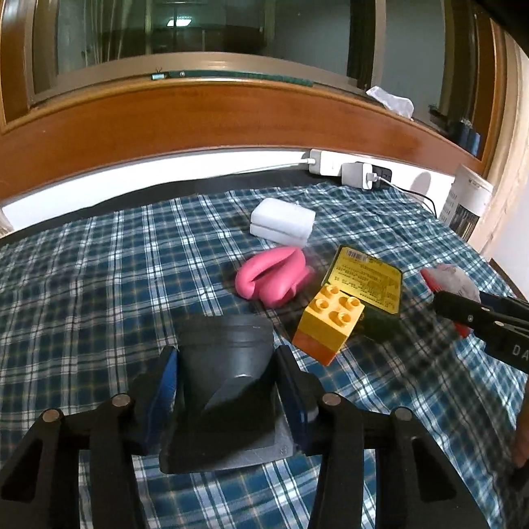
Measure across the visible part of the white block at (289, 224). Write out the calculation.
Physical size ≈ 6.2 cm
Edges: (252, 212), (311, 232)
Apparent size = √((311 - 252)² + (232 - 212)²) = 62 px
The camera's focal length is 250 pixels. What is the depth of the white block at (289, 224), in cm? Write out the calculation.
Depth = focal length × physical size / apparent size = 250 × 6.2 / 62 = 25.0 cm
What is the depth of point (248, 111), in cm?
29.8
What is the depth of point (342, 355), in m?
0.162
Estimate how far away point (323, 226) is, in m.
0.285
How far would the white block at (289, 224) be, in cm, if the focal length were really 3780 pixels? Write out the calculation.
Depth = focal length × physical size / apparent size = 3780 × 6.2 / 62 = 378.0 cm
